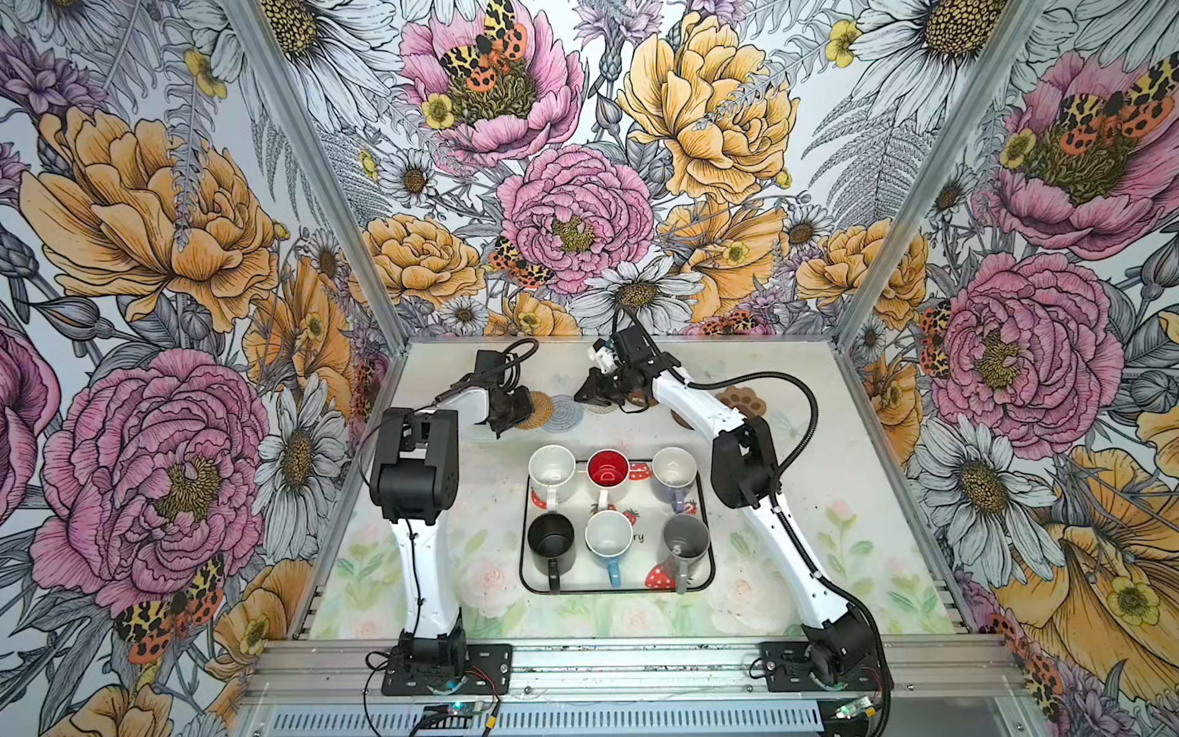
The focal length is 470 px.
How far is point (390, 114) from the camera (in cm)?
86.4
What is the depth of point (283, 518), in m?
0.825
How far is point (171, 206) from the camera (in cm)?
61.6
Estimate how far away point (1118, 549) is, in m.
0.613
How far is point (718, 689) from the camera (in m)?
0.738
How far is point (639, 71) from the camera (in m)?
0.823
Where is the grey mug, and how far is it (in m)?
(685, 540), 0.860 m
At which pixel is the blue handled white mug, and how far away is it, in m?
(608, 534), 0.859 m
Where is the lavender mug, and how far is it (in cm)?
(673, 471), 96.6 cm
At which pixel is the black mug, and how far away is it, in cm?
(551, 540), 87.5 cm
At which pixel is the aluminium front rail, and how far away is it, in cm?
(276, 672), 76.7 cm
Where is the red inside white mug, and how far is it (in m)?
(608, 470), 0.965 m
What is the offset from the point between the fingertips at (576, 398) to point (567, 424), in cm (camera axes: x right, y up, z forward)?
-2.2, -5.9, 1.2
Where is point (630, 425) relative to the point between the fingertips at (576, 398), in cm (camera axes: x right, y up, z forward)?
12.3, -6.3, 1.6
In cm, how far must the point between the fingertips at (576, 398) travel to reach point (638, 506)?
27.9
